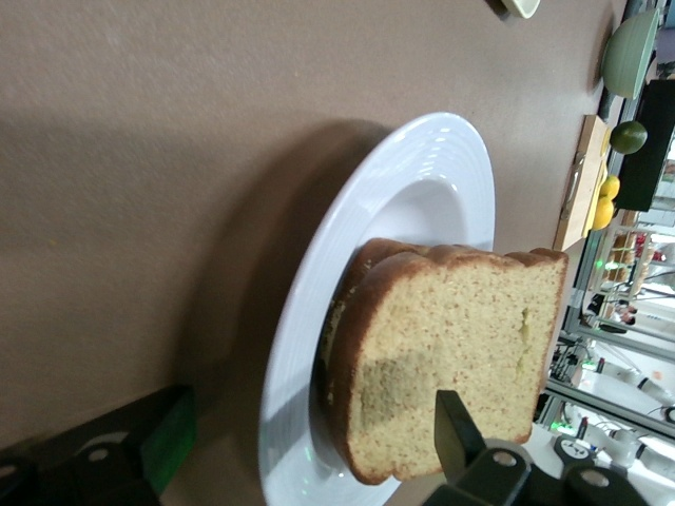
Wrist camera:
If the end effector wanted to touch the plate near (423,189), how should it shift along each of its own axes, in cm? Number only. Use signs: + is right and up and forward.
[5.3, 9.3, 5.4]
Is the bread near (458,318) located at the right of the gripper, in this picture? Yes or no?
Yes.
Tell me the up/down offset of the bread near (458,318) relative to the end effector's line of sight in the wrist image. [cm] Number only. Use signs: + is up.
3.2
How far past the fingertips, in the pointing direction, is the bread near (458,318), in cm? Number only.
2.5
